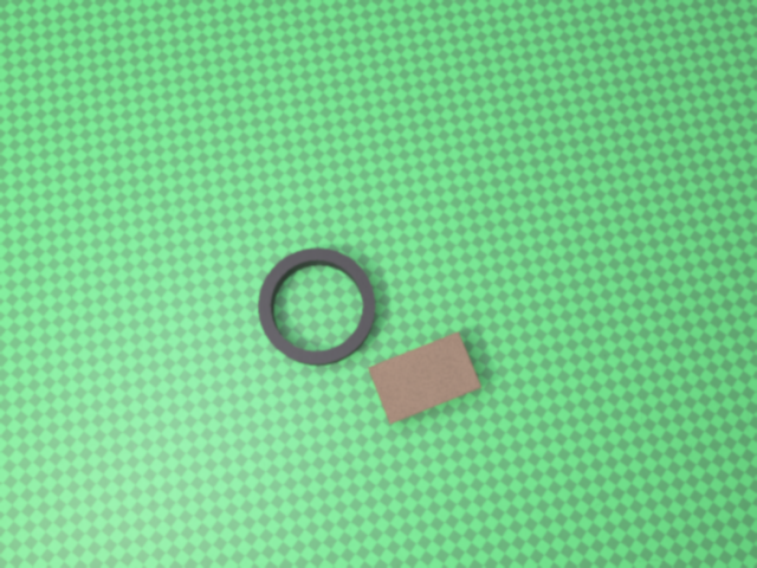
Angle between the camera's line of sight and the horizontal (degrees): 80
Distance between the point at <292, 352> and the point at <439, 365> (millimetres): 120
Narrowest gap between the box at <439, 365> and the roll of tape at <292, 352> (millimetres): 19
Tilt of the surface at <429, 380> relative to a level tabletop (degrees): 0
